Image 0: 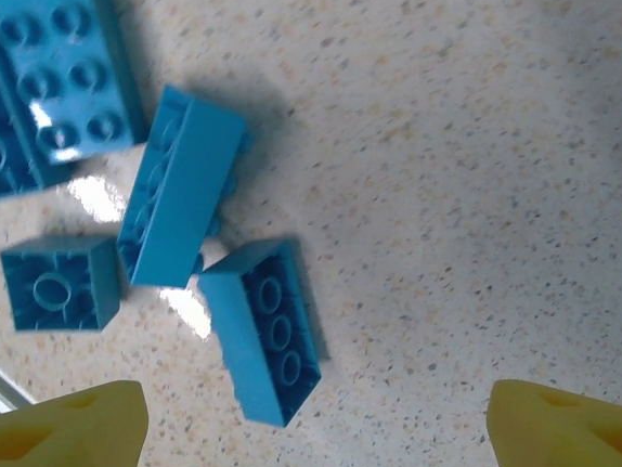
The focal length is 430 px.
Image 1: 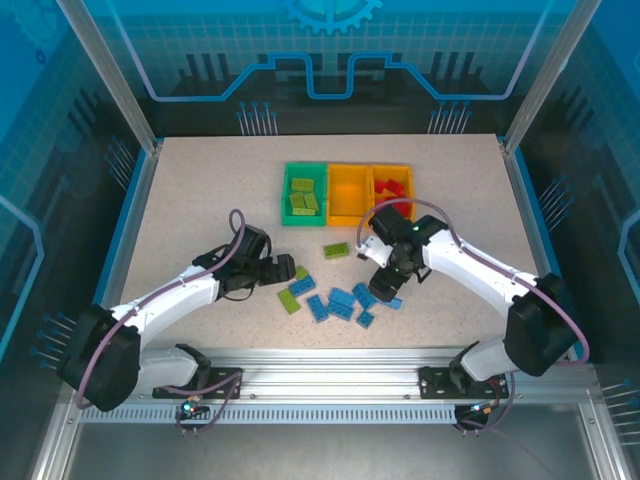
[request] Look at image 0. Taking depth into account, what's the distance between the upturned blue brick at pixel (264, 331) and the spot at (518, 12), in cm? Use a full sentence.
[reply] Going straight from the upturned blue brick at pixel (264, 331) to the spot at (518, 12) covers 14.7 cm.
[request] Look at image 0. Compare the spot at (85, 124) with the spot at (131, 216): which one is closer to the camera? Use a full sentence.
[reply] Weighing the spot at (85, 124) against the spot at (131, 216) for camera distance, the nearer is the spot at (85, 124).
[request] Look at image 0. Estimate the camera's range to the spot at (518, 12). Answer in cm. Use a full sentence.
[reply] The spot at (518, 12) sits 15.3 cm from the camera.
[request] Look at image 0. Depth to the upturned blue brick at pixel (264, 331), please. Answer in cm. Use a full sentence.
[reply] The camera's distance to the upturned blue brick at pixel (264, 331) comes out to 15.4 cm.
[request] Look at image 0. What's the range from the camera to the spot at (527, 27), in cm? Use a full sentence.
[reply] The spot at (527, 27) has a depth from the camera of 15.5 cm.
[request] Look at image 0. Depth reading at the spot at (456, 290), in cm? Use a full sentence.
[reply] The spot at (456, 290) sits 18.2 cm from the camera.
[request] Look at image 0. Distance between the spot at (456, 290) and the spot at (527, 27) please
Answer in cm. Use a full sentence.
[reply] Measured in 3D, the distance from the spot at (456, 290) to the spot at (527, 27) is 10.5 cm.
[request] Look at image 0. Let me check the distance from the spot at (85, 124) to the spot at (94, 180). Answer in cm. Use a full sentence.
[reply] The real-world distance between the spot at (85, 124) and the spot at (94, 180) is approximately 3.3 cm.
